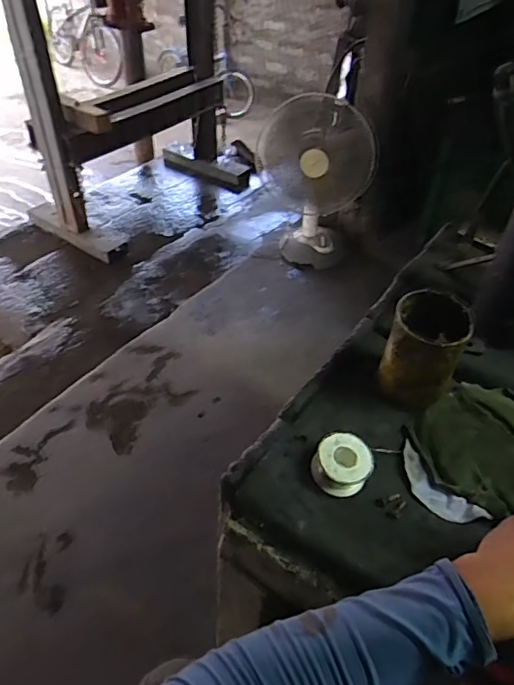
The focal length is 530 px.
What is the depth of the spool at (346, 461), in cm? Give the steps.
Endpoints: (342, 432), (342, 498)
Physical span ≈ 6.2 cm
Apparent span = 498 − 432 = 66 px
Depth = focal length × physical span ÷ apparent span = 530 × 6.2 ÷ 66 = 49.8 cm
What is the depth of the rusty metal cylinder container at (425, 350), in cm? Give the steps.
Endpoints: (442, 291), (409, 409)
Physical span ≈ 12.4 cm
Apparent span = √((442 − 409)² + (409 − 291)²) = 123 px
Depth = focal length × physical span ÷ apparent span = 530 × 12.4 ÷ 123 = 53.4 cm
